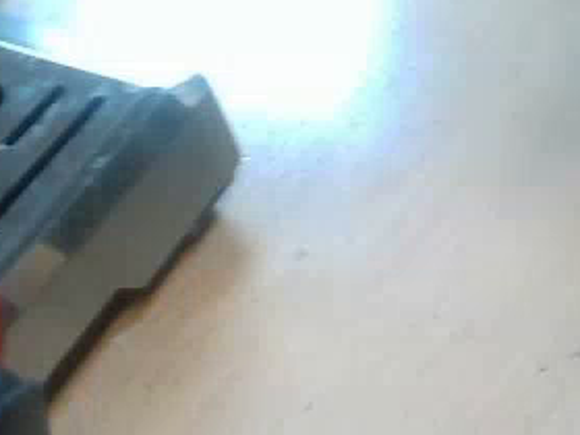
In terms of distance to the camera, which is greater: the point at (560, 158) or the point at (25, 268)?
The point at (560, 158)
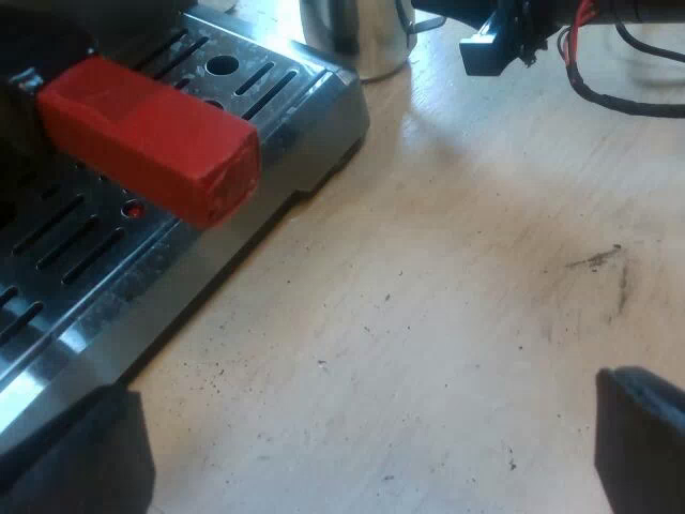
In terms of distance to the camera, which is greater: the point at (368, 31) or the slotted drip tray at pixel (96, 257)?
The point at (368, 31)
